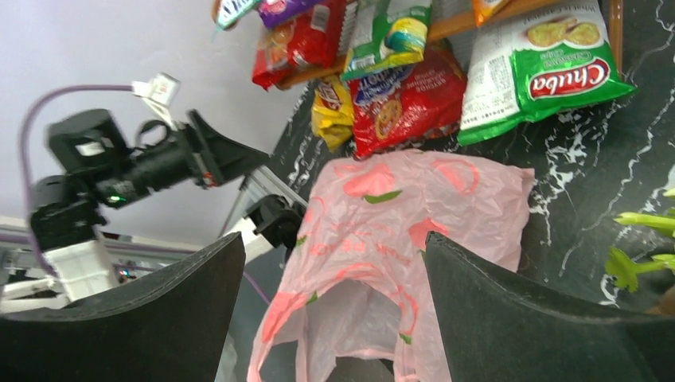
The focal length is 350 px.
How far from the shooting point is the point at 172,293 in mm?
84

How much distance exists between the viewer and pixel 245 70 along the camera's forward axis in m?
0.79

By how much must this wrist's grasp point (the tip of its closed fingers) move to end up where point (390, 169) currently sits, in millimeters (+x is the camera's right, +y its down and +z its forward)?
(68, -51, 288)

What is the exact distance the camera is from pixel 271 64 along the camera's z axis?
0.54 m

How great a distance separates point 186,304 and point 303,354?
467 mm

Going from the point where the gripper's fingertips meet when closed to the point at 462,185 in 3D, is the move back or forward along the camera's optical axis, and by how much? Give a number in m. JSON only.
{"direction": "forward", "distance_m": 0.238}

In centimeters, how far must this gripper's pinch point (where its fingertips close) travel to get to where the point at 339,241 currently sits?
30.5

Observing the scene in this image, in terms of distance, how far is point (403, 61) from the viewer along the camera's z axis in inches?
17.07

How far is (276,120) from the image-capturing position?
2.930 ft

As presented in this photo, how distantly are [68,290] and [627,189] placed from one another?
68.4 cm

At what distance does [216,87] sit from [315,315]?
21.40 inches

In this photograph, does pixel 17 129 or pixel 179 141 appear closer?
pixel 179 141

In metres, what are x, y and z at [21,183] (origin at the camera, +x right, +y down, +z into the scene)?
(-0.599, -0.021, 0.646)

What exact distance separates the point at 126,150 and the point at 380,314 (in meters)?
0.42

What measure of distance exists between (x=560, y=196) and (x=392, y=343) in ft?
1.01

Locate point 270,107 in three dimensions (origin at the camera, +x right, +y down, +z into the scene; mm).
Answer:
(-171, -218, 867)

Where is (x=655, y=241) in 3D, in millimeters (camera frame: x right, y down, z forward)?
(339, 50, 365)

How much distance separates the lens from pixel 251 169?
470 millimetres

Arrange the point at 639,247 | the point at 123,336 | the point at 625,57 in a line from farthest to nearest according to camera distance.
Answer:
the point at 625,57
the point at 639,247
the point at 123,336

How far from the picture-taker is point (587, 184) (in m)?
0.42

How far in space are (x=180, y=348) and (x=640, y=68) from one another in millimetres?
553

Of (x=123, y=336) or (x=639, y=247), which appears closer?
(x=123, y=336)

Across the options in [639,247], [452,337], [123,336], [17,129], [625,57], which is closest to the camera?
[123,336]

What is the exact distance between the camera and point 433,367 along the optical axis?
0.40 meters

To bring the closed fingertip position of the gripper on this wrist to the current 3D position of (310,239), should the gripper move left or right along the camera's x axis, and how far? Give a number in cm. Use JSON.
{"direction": "left", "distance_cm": 3.4}

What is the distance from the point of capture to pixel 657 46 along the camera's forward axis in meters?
0.41

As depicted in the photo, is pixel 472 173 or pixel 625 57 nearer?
pixel 472 173
